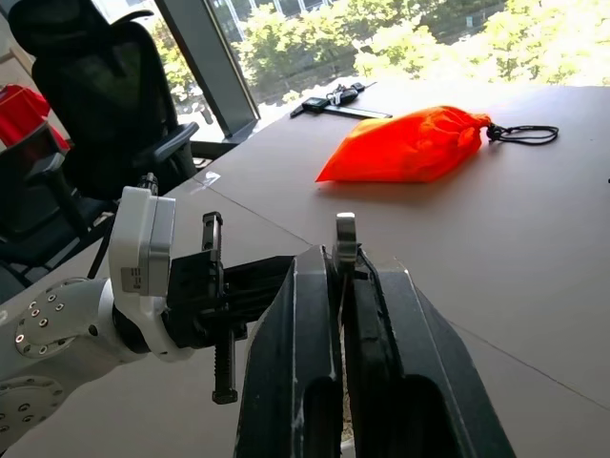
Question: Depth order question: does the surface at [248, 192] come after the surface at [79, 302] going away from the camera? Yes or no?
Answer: yes

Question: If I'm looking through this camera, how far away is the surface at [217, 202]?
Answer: about 0.602 m

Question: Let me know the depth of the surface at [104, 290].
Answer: about 0.222 m

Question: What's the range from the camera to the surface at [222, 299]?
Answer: about 0.207 m

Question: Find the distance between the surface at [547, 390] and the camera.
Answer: about 0.246 m

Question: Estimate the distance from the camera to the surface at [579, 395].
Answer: about 0.238 m

